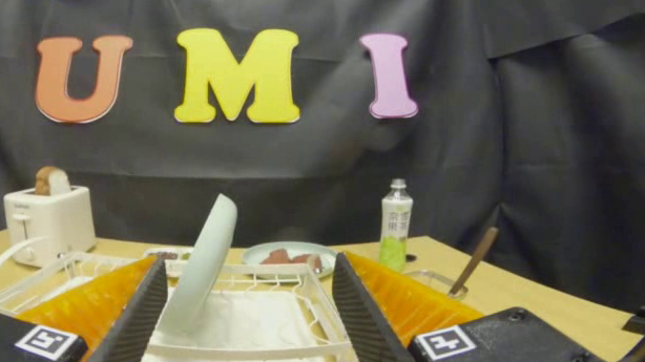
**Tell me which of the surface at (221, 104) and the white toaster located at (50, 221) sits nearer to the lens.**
the white toaster located at (50, 221)

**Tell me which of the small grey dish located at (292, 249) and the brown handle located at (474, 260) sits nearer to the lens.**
the brown handle

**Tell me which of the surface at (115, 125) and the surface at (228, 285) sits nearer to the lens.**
the surface at (228, 285)

